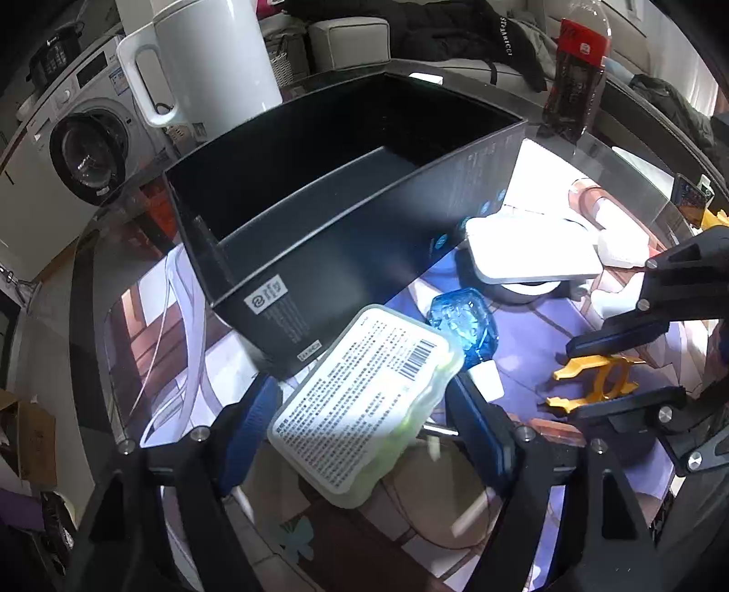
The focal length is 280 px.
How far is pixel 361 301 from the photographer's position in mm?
125

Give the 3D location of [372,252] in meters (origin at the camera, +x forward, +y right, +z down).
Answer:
(0.103, 0.004, -0.019)

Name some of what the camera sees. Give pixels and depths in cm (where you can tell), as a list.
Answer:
- white cap (487, 381): 10.9 cm
- white kettle (205, 59)
- cola bottle (578, 68)
- open black box (319, 237): 7.8 cm
- translucent plastic case (365, 401): 9.5 cm

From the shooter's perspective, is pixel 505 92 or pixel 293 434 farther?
pixel 505 92

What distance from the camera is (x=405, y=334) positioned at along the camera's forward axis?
0.11 m

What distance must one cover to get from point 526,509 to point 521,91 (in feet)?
4.10

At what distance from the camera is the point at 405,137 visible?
0.19 metres

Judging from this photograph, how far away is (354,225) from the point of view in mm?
85

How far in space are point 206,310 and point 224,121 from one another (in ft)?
0.92

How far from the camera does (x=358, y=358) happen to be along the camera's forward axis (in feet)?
0.35

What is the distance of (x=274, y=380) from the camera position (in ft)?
0.35

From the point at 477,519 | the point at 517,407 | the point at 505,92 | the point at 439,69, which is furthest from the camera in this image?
the point at 439,69

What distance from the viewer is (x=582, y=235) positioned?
0.13 meters

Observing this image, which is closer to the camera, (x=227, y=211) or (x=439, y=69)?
(x=227, y=211)

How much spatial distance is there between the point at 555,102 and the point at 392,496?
410mm

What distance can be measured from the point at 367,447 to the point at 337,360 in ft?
0.12

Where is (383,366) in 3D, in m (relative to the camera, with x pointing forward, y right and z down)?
(0.101, 0.008, 0.023)

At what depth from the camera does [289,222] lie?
0.18 metres
